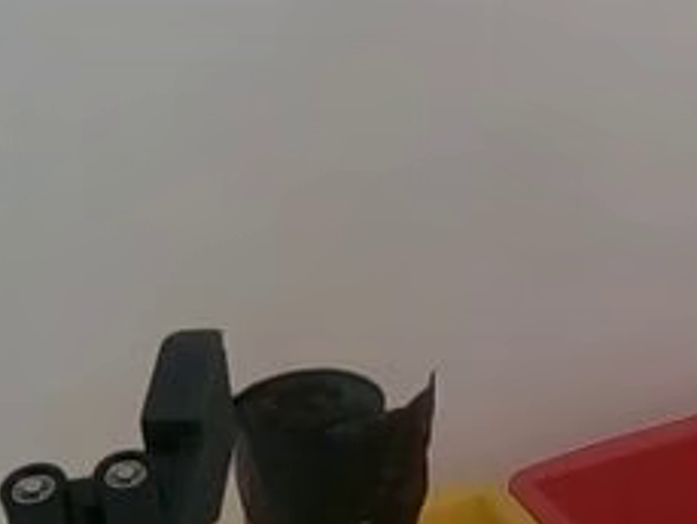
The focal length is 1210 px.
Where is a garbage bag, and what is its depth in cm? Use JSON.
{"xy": [330, 495], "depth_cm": 34.3}
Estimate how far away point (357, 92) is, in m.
0.493
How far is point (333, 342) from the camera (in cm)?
51.9
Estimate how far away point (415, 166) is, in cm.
51.2
